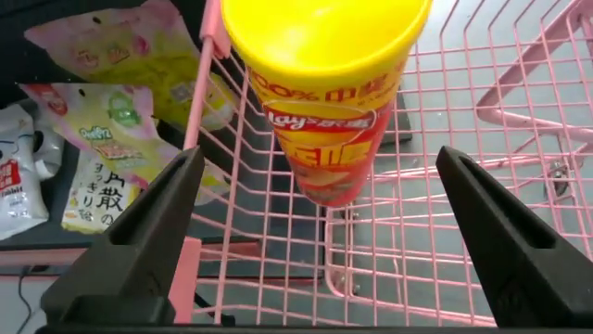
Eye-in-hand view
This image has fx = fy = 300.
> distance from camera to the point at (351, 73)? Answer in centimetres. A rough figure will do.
9 centimetres, roughly.
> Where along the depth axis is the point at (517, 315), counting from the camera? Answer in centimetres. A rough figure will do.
Close to 8 centimetres.
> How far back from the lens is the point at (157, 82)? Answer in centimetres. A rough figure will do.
Estimated at 36 centimetres.
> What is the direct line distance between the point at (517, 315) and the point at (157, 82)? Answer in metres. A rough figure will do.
roughly 0.38 metres
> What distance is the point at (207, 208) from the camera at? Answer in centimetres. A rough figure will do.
Around 43 centimetres.
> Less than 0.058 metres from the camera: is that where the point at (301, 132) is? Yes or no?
No.
